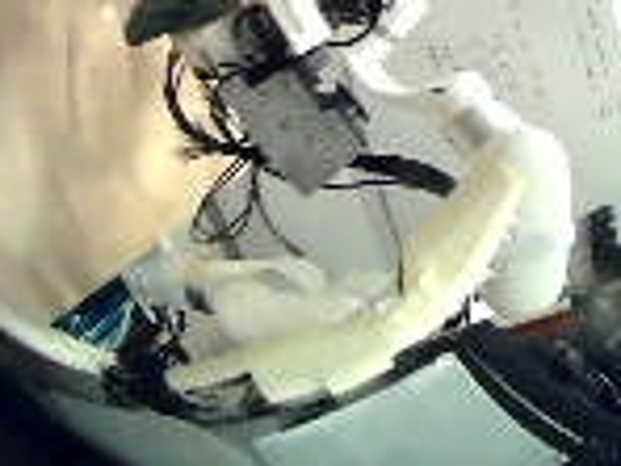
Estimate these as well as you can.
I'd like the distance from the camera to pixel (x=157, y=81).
57.7 cm
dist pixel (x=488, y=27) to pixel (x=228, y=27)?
96.2 cm
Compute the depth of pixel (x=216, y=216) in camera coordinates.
169.7 cm
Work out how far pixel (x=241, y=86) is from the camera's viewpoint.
14.6 cm
